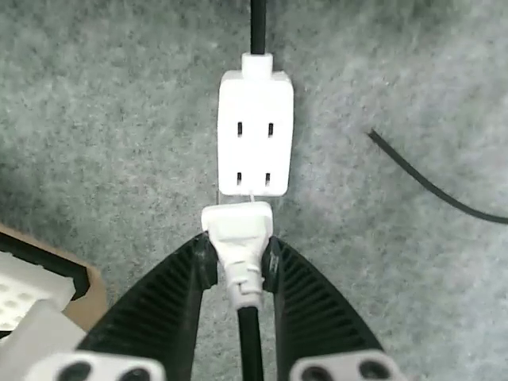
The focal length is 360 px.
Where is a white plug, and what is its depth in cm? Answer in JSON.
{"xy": [237, 225], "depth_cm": 12.4}
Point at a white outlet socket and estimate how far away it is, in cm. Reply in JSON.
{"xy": [255, 159], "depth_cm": 14.4}
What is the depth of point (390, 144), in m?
0.17
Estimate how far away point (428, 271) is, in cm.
19.8
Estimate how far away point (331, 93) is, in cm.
15.7
